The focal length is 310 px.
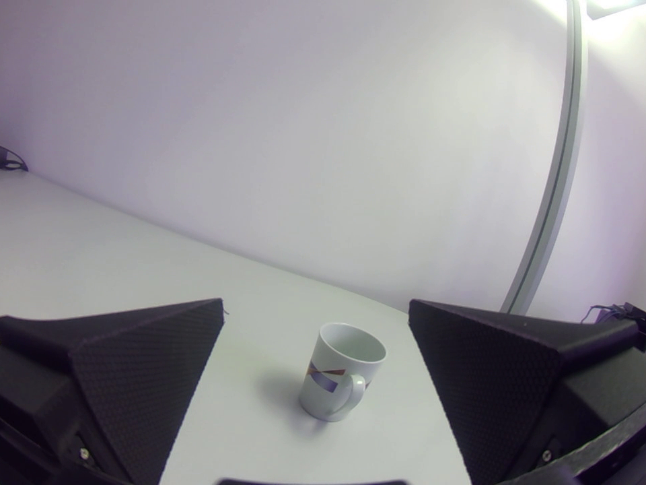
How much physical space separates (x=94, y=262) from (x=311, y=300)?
17.71 inches

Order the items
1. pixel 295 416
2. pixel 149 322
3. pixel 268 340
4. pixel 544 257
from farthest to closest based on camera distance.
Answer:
pixel 544 257 → pixel 268 340 → pixel 295 416 → pixel 149 322

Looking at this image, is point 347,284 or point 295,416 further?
point 347,284

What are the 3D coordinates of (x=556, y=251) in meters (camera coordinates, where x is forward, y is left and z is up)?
(0.872, -0.839, -0.044)

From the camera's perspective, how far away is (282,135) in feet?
2.423

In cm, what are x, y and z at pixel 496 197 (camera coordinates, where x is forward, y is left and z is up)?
(80.5, -51.4, 12.7)

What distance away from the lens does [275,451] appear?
0.247 meters

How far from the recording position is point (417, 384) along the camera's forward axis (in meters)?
0.447

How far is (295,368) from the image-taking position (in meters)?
0.404

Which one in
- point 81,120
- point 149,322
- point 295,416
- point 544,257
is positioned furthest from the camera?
point 81,120

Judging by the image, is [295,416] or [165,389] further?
[295,416]

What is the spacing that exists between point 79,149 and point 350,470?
1.036m

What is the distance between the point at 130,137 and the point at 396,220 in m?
0.779

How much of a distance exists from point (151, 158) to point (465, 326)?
0.863m

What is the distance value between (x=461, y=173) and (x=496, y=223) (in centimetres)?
19.4

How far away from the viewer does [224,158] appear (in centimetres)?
74.3

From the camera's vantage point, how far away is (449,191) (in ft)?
2.604

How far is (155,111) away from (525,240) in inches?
46.25

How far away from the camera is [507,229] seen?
0.829 m

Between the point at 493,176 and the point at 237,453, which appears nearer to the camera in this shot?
the point at 237,453

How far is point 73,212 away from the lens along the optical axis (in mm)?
582

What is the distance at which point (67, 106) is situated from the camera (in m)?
0.660

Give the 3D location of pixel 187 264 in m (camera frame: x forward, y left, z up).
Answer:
(0.604, 0.284, -0.048)
